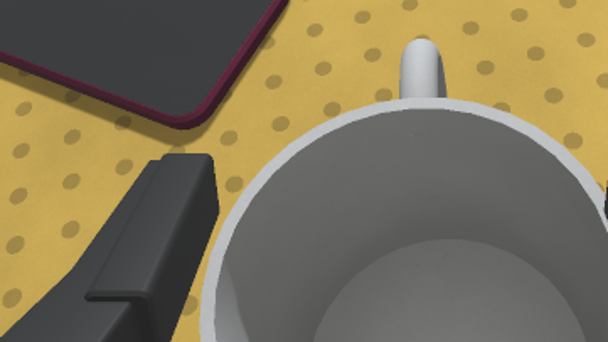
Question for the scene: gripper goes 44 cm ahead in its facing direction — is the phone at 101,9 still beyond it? No.
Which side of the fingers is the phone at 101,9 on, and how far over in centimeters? left 12.2
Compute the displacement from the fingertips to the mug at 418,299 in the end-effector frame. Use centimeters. right 0.2 / down 8.6 / forward 7.0
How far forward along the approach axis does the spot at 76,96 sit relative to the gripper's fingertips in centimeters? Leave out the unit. 15.4
